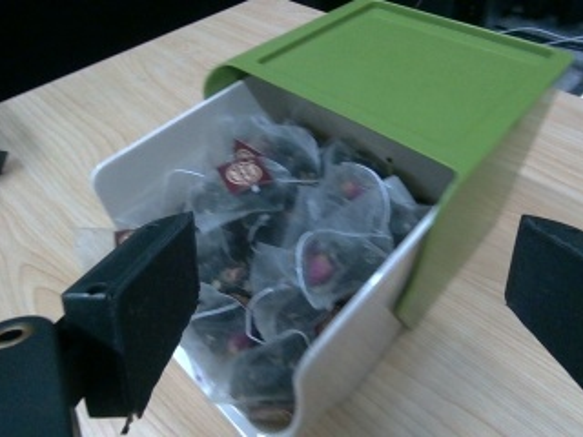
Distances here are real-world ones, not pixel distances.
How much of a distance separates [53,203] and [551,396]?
378mm

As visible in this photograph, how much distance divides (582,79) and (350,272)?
1.78m

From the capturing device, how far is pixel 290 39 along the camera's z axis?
22.5 cm

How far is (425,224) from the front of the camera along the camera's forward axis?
0.470ft

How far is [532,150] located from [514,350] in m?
0.20

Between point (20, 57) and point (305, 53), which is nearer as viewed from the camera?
point (305, 53)

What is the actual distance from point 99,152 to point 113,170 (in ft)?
0.71

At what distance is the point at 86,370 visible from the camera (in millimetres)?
65

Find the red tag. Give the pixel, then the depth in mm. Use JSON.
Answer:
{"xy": [241, 170], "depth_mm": 180}

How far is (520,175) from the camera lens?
1.045ft

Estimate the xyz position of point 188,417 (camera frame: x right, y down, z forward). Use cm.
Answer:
(-5.5, 10.8, 21.7)

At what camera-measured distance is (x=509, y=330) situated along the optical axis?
23.2 cm

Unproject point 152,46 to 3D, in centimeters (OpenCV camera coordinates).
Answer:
(-18.1, -22.5, 52.5)

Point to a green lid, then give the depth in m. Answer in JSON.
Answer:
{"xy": [401, 73], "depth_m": 0.200}

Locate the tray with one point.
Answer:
(365, 335)

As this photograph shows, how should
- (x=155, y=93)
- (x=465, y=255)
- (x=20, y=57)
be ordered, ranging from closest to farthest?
(x=465, y=255)
(x=155, y=93)
(x=20, y=57)

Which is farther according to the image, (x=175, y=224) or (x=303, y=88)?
(x=303, y=88)

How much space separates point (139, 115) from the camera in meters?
0.42

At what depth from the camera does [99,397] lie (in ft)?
0.22

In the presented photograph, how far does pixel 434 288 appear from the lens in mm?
218
